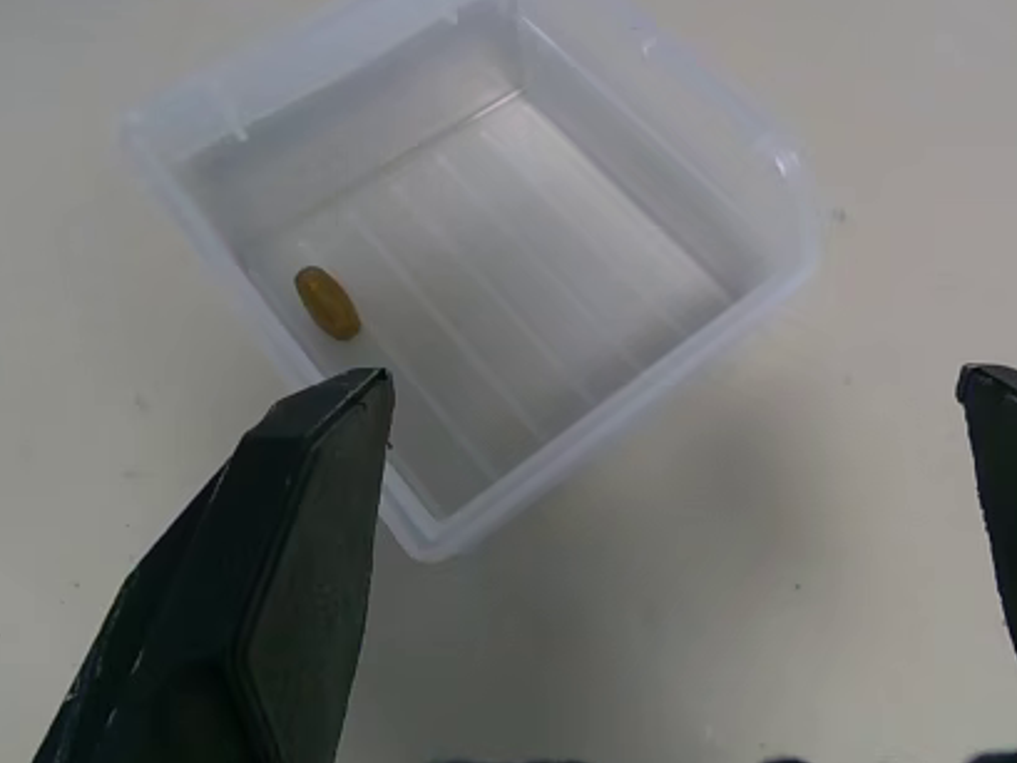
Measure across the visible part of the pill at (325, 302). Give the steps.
Real span ≈ 1.9 cm
Opposite edges: (297, 274), (355, 332)
Span in pixels = √((355 − 297)² + (332 − 274)²) = 82 px
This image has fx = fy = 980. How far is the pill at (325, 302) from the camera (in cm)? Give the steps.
Depth = focal length × real span ÷ span in pixels = 980 × 1.9 ÷ 82 = 22.7 cm
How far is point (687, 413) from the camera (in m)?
0.219
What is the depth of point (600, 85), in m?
0.254
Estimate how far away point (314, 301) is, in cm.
22.6
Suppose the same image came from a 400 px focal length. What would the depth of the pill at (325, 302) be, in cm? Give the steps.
Depth = focal length × real span ÷ span in pixels = 400 × 1.9 ÷ 82 = 9.3 cm
